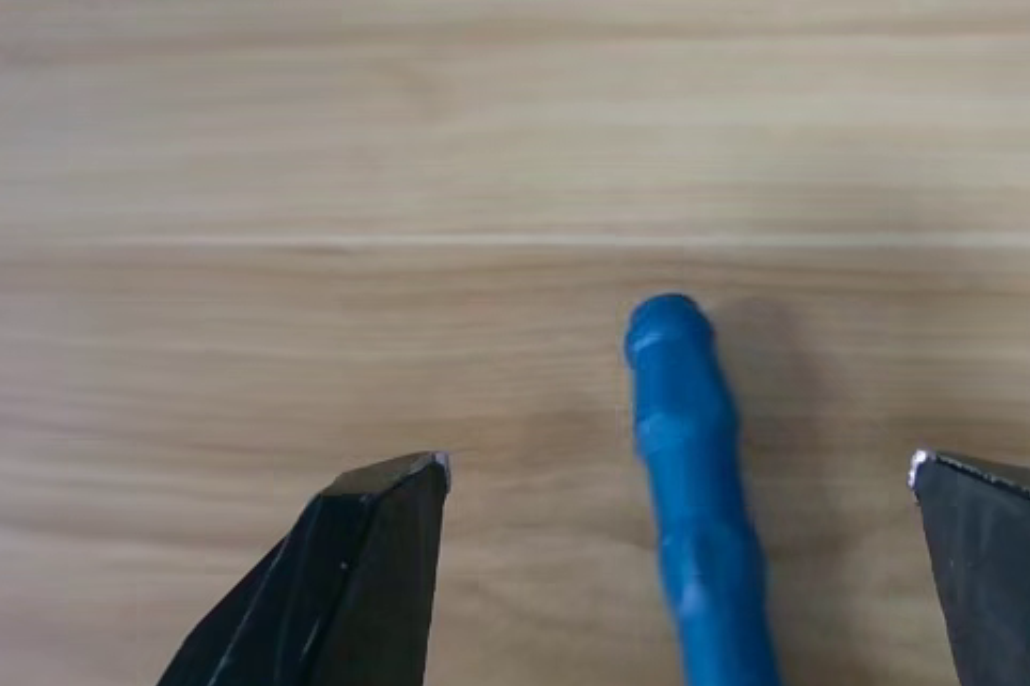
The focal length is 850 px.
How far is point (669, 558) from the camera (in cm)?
13.4
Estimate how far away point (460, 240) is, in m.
0.18
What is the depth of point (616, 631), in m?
0.14
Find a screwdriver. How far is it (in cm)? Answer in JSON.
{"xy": [706, 556], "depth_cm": 13.1}
